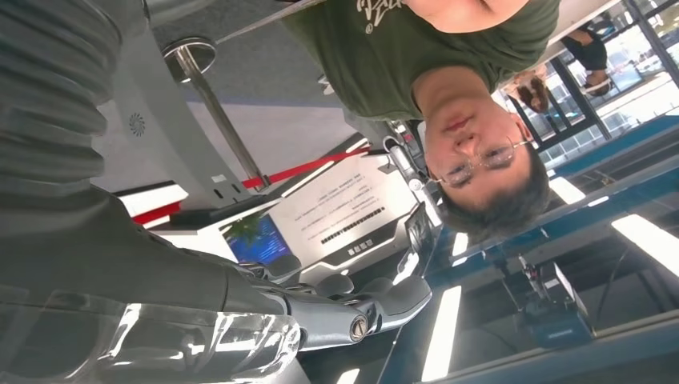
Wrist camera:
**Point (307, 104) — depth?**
The depth is 411 centimeters.

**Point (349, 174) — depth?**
The depth is 630 centimeters.

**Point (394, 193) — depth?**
The depth is 638 centimeters.

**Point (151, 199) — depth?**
The depth is 375 centimeters.

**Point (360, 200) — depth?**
The depth is 621 centimeters.

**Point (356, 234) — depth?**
The depth is 602 centimeters.

